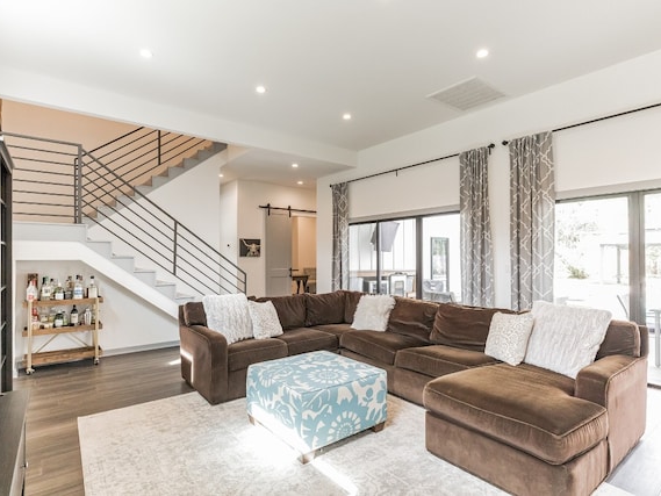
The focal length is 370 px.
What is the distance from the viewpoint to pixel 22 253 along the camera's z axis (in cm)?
384

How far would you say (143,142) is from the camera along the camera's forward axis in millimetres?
6237

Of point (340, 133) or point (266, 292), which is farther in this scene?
point (266, 292)

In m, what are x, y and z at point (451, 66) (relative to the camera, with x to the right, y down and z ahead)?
(1.20, -1.81, 3.77)

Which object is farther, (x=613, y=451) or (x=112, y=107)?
(x=112, y=107)

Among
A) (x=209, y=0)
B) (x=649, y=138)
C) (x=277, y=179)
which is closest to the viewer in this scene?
(x=209, y=0)

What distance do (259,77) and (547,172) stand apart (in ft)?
11.0

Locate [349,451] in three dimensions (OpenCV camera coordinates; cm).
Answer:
(12, 139, 255)

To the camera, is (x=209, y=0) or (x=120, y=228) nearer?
(x=209, y=0)

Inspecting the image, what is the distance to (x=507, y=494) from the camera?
2129 millimetres

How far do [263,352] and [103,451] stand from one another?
1.50 m

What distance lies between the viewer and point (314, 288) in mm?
9273

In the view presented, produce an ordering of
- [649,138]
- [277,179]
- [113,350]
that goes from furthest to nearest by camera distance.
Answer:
1. [277,179]
2. [113,350]
3. [649,138]

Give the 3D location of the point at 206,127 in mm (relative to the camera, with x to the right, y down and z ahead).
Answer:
(-1678, -1626, 4970)

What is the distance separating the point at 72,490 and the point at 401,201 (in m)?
5.19

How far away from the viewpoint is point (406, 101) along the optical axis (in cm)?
463

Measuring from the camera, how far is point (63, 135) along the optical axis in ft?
18.5

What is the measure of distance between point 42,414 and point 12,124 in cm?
443

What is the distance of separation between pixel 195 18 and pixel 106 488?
10.9 ft

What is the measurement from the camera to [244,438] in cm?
272

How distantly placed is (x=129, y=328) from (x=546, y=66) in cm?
598

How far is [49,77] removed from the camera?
12.7 ft

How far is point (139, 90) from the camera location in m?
4.17
